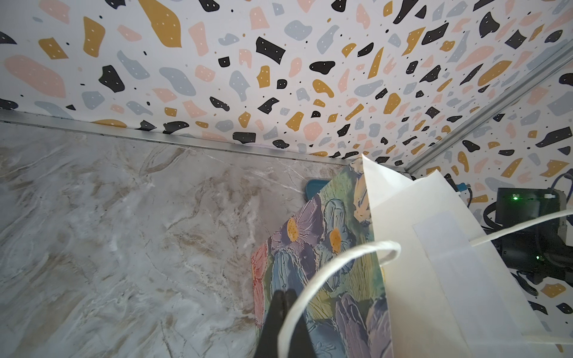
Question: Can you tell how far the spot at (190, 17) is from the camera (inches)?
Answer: 11.2 inches or so.

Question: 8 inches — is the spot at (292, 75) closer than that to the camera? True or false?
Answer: false

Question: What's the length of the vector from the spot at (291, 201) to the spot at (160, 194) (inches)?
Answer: Looks like 10.0 inches.

